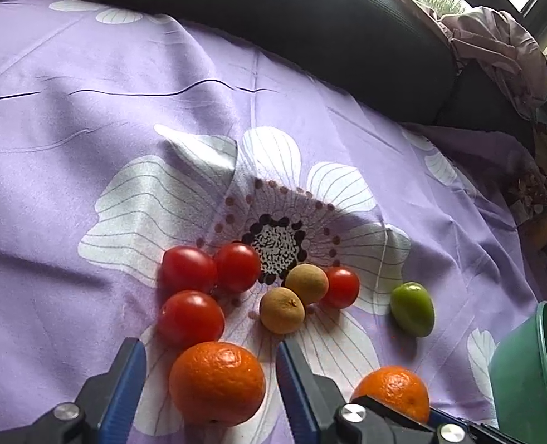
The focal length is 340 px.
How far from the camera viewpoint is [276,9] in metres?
0.461

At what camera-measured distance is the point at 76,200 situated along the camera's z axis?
0.165 meters

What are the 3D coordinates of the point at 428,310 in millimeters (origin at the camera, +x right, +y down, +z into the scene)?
(118, 62, 233)

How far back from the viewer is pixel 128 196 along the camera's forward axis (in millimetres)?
168

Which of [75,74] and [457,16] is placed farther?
[457,16]

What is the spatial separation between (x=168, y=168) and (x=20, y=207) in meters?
0.091

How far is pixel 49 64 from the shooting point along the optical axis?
241 millimetres

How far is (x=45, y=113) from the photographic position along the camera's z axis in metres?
0.206

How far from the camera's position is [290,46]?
0.495m

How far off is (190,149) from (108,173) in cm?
5.5

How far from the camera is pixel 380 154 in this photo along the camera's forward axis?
416 millimetres

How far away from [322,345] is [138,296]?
0.389 feet

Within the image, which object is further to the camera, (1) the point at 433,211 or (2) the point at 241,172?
(1) the point at 433,211

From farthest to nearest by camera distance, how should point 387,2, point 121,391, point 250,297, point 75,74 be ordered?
point 387,2 → point 75,74 → point 250,297 → point 121,391

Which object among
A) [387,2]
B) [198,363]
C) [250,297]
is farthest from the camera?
[387,2]

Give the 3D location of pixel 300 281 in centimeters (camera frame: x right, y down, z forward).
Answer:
(1.7, 3.6, 20.5)

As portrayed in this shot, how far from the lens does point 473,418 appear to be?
0.201m

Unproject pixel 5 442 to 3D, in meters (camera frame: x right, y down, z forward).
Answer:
(-0.064, 0.053, 0.051)

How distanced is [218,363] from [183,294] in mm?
40

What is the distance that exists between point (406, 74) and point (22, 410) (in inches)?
25.87

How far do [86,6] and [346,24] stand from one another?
391mm

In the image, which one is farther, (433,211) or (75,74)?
(433,211)

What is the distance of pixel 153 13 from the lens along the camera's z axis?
43.4 centimetres
